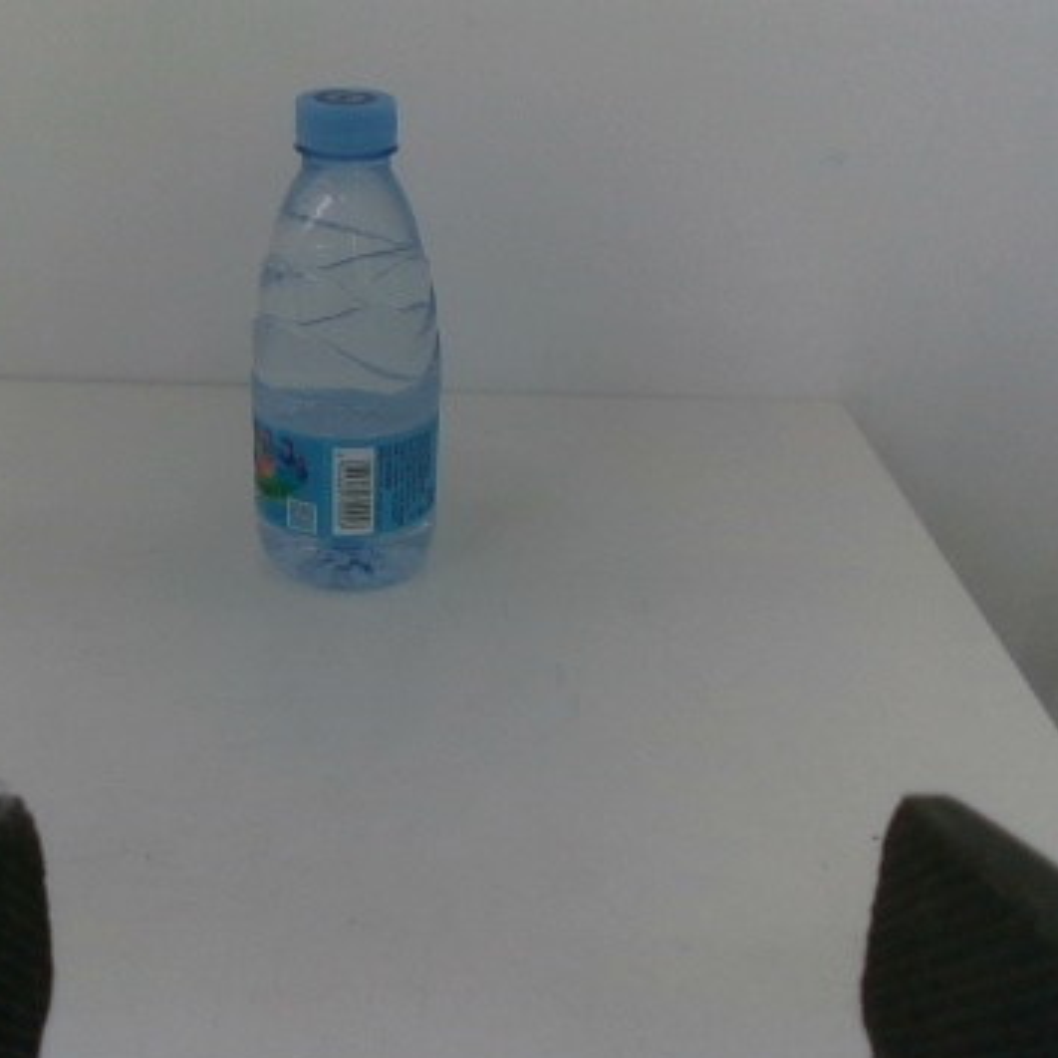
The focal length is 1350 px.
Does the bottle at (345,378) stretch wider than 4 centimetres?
Yes.
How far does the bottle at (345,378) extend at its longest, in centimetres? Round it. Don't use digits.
Sixteen centimetres.
